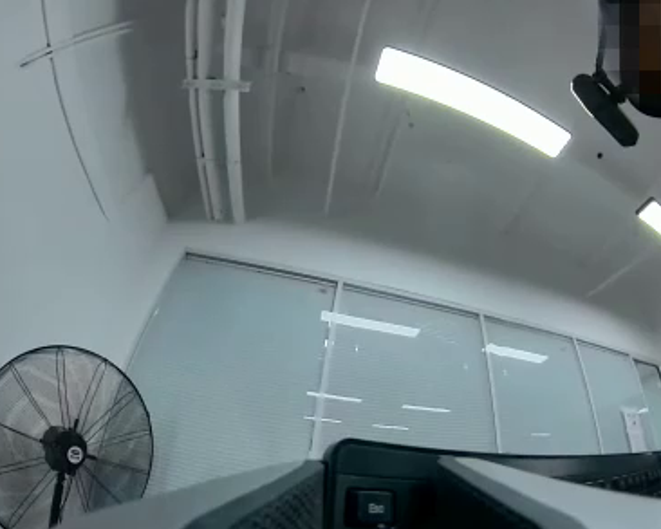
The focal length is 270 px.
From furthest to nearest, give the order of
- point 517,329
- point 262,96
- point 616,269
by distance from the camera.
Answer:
point 616,269 > point 262,96 > point 517,329

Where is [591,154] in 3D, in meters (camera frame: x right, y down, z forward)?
(2.175, -1.129, 1.755)

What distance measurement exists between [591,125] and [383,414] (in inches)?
108.63

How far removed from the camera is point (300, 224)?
2087 mm

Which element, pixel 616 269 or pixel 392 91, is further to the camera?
pixel 616 269

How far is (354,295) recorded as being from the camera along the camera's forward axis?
1.747 meters

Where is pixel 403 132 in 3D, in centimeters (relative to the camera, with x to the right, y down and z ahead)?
(55.8, -110.0, 217.0)

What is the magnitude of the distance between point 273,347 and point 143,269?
0.978 metres

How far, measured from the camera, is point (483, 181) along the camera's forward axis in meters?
2.256

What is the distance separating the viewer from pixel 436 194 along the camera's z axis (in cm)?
245.7

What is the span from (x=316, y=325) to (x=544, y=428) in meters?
1.668

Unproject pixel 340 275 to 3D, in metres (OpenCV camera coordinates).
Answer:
(0.064, 0.069, 1.822)

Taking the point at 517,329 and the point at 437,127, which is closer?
the point at 517,329

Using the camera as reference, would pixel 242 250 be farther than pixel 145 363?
Yes

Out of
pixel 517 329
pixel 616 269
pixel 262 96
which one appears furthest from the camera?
pixel 616 269

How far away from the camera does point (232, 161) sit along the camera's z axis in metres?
1.636

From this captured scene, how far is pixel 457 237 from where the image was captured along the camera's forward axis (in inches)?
92.96

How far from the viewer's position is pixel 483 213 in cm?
246.0

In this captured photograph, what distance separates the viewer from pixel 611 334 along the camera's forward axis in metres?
1.959

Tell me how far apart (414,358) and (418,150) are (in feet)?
5.652

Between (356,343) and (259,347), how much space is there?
54.4cm

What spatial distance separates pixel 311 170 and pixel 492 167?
157.9 centimetres

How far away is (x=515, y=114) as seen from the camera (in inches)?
48.41
